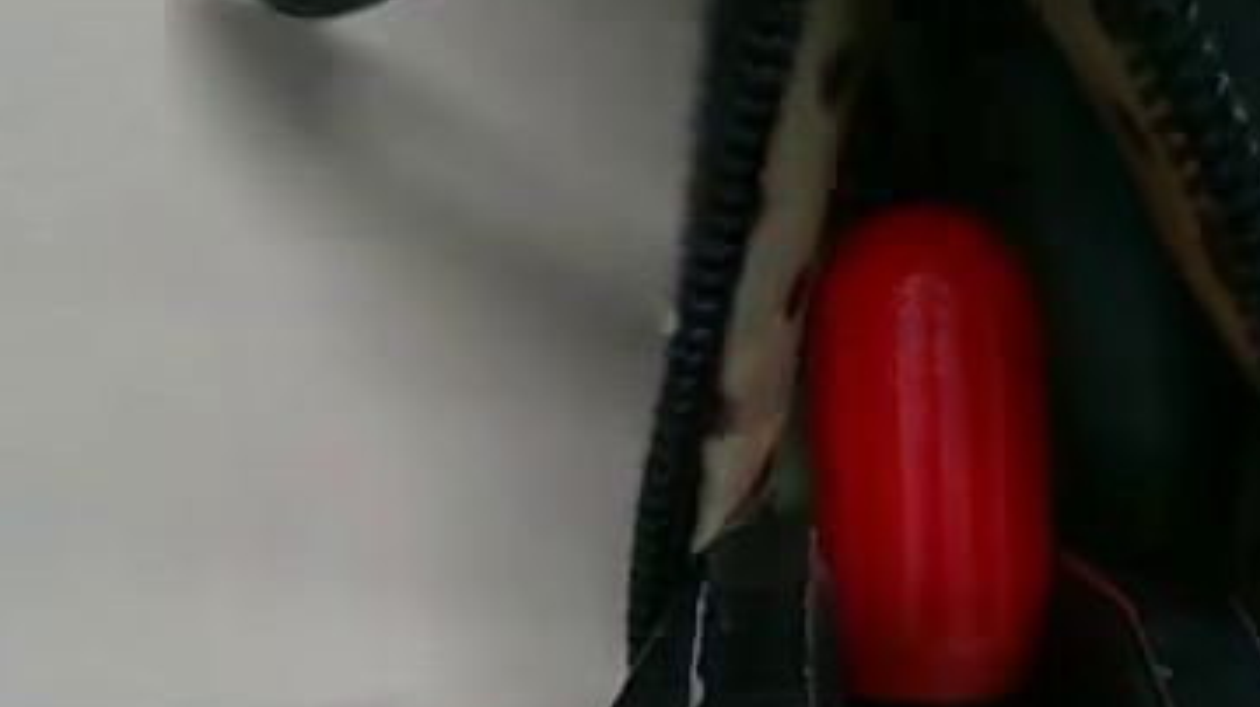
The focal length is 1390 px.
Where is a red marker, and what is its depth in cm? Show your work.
Position in the image: (925, 449)
Opposite edges: (912, 208), (950, 704)
Size in pixels = √((950 − 912)² + (704 − 208)²) = 497 px
True size ≈ 3.2 cm
Distance = focal length × true size / size in pixels = 1390 × 3.2 / 497 = 8.9 cm
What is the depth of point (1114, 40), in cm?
7.7
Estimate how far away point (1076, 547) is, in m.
0.091
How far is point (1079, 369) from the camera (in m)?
0.088
